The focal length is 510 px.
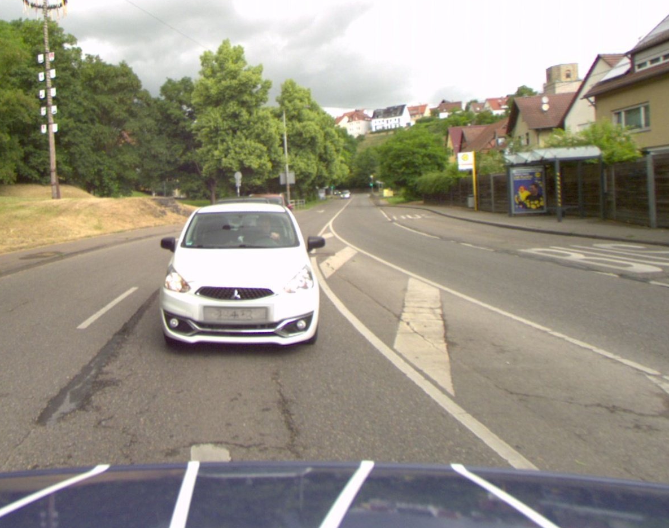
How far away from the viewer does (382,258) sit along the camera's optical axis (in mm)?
13841

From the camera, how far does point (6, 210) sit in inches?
876

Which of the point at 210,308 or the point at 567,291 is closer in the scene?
the point at 210,308

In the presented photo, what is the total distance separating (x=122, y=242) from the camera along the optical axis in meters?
16.7

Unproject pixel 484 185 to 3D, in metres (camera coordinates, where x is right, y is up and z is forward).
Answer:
(7.75, 4.55, 31.75)

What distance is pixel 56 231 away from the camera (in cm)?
1796

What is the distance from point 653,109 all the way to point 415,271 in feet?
83.5

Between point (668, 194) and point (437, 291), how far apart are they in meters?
10.4

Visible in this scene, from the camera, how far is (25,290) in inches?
340

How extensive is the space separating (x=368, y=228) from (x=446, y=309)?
54.0ft

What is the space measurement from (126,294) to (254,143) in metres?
35.3

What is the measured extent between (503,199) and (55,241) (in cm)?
2189

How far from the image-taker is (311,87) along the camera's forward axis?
69.5 m

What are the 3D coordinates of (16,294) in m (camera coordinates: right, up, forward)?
(-5.83, -0.63, 8.43)

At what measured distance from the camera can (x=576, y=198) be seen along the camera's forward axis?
23979mm

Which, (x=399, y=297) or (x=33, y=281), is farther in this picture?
(x=33, y=281)

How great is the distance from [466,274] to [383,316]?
14.2ft

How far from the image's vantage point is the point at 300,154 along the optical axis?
193 ft

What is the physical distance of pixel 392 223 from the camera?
28279 mm

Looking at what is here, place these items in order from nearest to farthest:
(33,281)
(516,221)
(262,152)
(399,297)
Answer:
(399,297) → (33,281) → (516,221) → (262,152)

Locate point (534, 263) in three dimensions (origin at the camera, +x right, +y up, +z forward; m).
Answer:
(4.15, 0.10, 13.16)

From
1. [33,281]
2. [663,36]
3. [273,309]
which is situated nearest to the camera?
[273,309]

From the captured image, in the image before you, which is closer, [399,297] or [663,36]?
[399,297]
